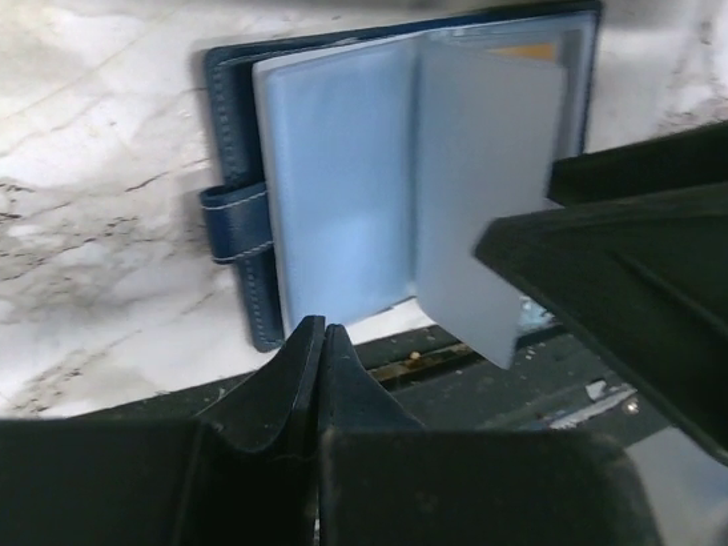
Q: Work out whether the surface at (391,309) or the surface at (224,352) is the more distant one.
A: the surface at (391,309)
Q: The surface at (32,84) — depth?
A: 12.5 cm
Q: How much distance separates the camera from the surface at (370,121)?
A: 16.9 cm
